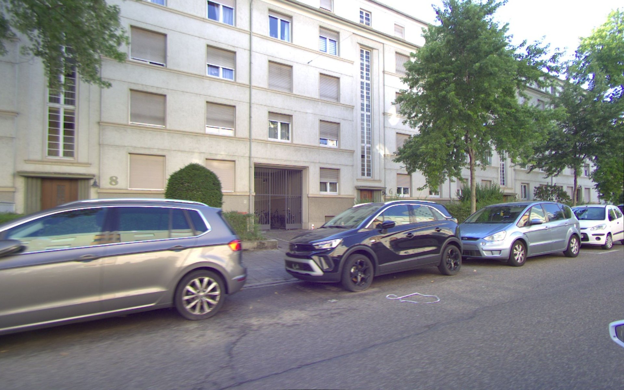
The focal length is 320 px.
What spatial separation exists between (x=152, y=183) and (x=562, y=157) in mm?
23277

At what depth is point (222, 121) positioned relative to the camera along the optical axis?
17812 millimetres

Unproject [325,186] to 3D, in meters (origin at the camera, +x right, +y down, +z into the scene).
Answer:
(0.72, -0.69, 21.24)

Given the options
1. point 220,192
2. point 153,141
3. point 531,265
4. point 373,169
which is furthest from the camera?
point 373,169

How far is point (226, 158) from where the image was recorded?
1782 centimetres

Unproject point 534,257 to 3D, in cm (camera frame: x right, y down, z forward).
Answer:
(610, 160, 888)

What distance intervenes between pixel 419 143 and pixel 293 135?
7.83m

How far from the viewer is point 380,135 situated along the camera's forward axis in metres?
23.7

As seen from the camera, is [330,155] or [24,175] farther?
[330,155]

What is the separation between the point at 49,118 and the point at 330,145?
1501 cm

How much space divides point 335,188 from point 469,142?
384 inches

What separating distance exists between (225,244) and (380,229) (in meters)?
2.91

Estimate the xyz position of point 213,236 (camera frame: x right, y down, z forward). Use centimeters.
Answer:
(-141, 52, 443)

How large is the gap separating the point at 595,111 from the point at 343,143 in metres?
17.6

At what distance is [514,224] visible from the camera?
320 inches

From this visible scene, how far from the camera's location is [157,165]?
52.7 ft

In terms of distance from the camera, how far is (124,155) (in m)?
15.2

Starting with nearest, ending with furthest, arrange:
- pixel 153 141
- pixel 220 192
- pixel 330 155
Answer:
pixel 220 192 < pixel 153 141 < pixel 330 155

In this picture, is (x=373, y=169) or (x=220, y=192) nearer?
(x=220, y=192)

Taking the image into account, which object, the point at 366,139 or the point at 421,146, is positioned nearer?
the point at 421,146

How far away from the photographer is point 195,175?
439 inches

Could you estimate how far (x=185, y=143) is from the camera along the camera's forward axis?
652 inches

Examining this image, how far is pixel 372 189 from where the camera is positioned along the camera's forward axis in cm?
2348
